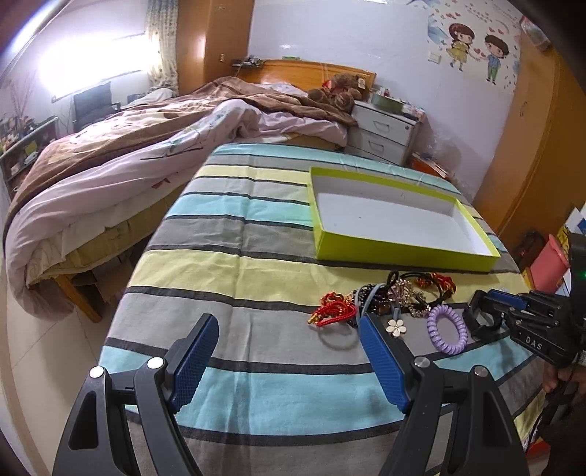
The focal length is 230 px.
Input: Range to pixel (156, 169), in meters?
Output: Approx. 0.484m.
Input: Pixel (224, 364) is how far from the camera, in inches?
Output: Approx. 5.3in.
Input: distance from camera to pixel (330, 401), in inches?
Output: Approx. 4.9in.
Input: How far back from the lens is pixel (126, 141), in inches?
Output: Approx. 20.2in.
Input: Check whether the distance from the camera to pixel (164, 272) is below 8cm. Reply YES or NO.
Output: NO.
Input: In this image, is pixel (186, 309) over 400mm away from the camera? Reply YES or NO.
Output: NO.
